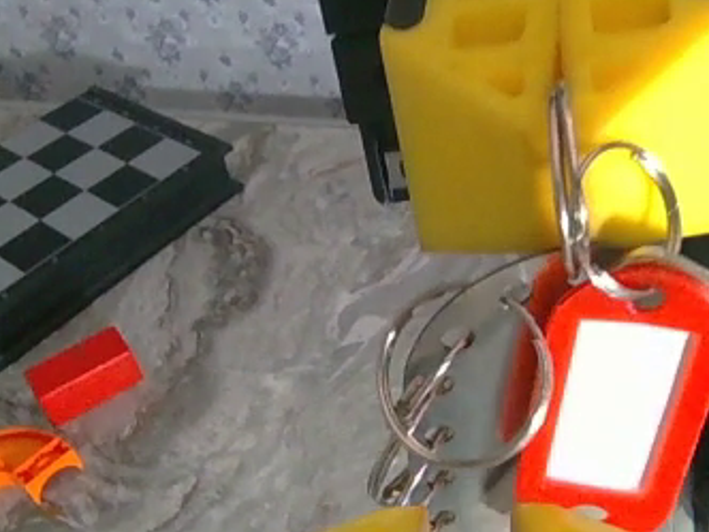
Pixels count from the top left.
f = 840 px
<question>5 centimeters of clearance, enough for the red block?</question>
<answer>yes</answer>
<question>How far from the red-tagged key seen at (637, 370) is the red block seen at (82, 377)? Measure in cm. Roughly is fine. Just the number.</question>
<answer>48</answer>
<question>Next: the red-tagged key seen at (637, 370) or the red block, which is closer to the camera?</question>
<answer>red-tagged key</answer>
